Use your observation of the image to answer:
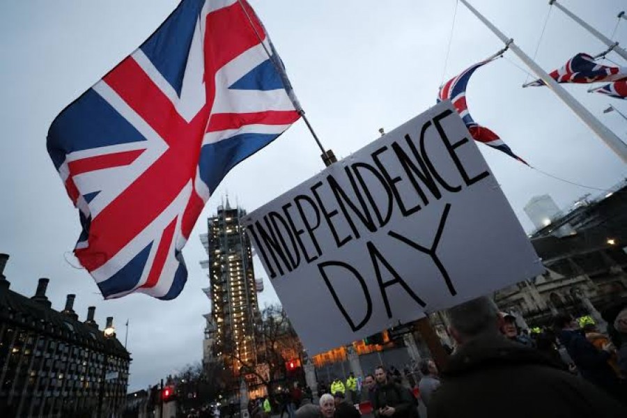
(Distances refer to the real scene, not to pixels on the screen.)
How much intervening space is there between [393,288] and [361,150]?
111 centimetres

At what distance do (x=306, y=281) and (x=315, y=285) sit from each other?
88 mm

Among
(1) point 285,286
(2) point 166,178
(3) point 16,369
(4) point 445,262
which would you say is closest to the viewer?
(4) point 445,262

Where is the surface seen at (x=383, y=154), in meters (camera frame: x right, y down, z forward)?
(0.56, -0.44, 2.56)

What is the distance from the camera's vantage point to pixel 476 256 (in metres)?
2.17

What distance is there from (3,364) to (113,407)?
38225 millimetres

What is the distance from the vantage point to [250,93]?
4.05 m

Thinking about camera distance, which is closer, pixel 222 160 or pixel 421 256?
pixel 421 256

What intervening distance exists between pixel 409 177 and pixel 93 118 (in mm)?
3771

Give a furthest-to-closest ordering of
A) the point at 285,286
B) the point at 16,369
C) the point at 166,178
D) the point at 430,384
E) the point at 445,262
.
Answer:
the point at 16,369, the point at 430,384, the point at 166,178, the point at 285,286, the point at 445,262

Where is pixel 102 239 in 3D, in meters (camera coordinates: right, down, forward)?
(-2.46, 0.35, 3.72)

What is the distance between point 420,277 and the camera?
2289mm

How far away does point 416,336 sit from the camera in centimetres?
4897

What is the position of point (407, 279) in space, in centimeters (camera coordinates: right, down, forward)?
(69, 52, 232)

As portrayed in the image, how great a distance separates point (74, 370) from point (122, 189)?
294 ft

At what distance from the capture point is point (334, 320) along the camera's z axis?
2545mm

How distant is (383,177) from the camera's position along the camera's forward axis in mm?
2549

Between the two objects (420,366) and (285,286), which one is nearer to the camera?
(285,286)

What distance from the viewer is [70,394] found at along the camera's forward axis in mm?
65188

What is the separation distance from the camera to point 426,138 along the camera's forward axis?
2.44 meters

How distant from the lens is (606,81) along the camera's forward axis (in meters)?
10.1

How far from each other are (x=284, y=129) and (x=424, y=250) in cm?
232

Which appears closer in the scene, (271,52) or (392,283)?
(392,283)
